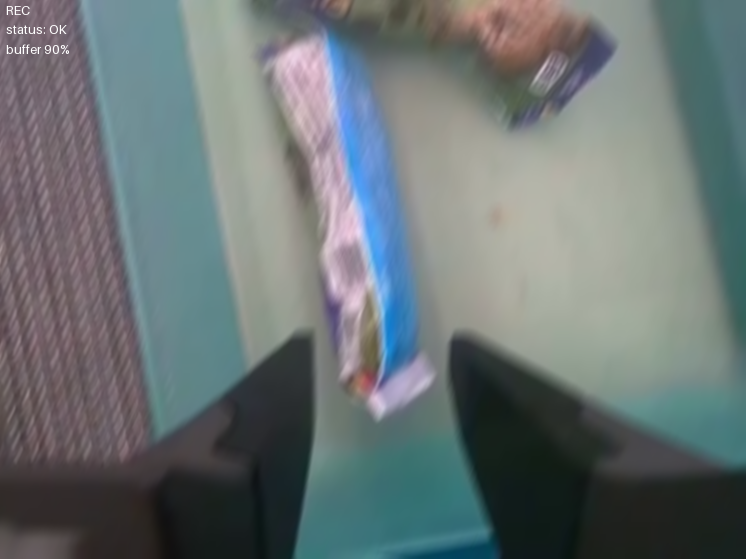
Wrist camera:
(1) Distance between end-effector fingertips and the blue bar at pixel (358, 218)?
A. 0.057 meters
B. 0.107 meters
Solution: A.
